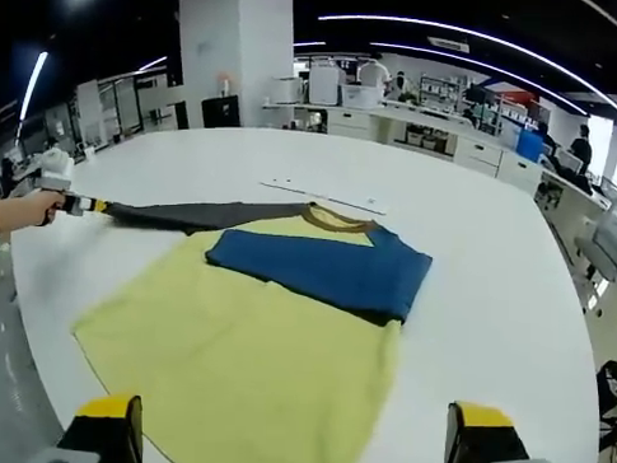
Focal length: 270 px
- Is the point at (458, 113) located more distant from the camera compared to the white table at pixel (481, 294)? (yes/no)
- yes
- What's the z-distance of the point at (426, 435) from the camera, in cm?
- 17 centimeters
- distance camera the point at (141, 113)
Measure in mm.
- 5076 millimeters
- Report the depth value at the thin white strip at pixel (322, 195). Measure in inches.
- 22 inches
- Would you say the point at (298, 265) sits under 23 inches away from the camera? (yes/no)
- yes
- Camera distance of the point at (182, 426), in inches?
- 7 inches
